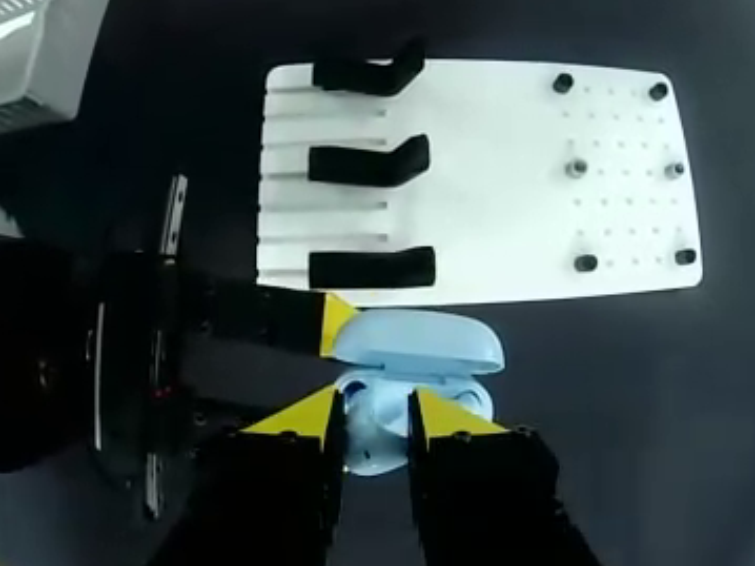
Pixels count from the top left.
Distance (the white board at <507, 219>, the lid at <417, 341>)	16.6 centimetres
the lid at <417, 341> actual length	4.4 centimetres
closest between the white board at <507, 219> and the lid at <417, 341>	The lid
